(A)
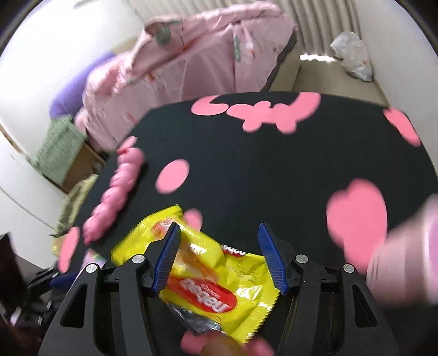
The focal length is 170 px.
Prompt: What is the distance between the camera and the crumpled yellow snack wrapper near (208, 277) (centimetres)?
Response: 10.1 centimetres

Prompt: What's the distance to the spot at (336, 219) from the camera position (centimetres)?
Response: 10.8 centimetres

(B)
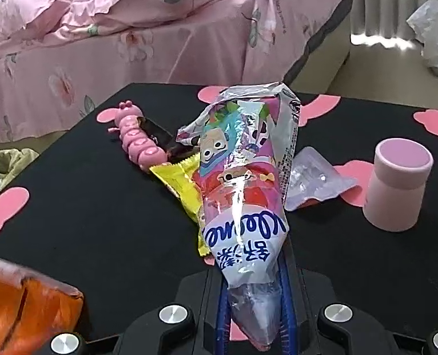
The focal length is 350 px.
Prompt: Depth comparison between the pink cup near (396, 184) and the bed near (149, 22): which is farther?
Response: the bed

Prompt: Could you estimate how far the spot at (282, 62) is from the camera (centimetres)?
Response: 84.0 centimetres

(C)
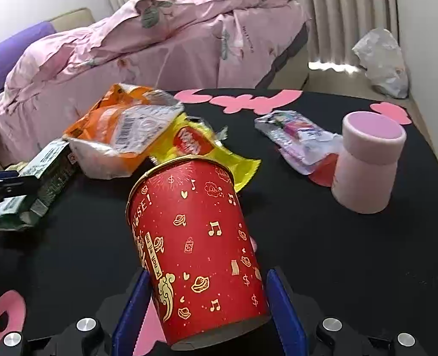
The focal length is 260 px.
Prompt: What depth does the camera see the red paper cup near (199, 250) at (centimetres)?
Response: 10.8 centimetres

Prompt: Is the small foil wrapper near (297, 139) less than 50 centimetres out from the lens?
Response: yes

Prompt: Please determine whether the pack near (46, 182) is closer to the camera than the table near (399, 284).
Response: no

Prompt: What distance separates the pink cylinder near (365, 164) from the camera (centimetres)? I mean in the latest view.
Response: 16.7 centimetres

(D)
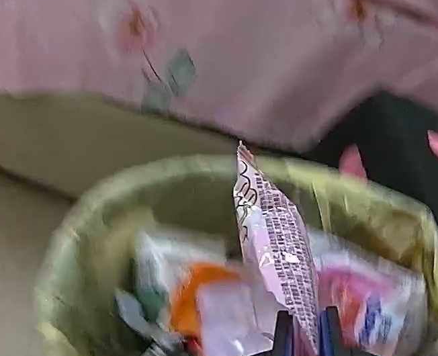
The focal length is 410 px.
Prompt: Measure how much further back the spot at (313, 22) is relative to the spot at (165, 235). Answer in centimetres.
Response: 24.7 centimetres

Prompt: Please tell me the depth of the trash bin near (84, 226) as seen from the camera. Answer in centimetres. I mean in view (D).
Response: 21.0 centimetres

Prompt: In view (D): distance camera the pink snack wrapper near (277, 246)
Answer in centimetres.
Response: 13.0 centimetres

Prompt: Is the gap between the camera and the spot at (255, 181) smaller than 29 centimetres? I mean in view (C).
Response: yes

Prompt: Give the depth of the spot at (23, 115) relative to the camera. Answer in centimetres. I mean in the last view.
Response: 75.1 centimetres

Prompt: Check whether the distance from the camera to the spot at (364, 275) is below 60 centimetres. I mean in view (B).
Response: yes

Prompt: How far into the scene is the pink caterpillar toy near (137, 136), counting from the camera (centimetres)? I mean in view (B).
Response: 39.8 centimetres

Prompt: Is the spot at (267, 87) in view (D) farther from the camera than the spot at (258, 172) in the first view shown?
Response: yes

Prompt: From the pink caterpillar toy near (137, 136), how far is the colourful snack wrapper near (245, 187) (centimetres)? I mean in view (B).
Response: 30.9 centimetres

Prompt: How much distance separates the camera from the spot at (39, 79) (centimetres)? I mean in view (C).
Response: 73.4 centimetres

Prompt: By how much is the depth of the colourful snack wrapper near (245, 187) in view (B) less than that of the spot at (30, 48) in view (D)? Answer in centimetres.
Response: 55.2 centimetres

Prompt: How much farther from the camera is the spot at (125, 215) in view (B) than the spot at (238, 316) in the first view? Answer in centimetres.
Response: 24.8 centimetres

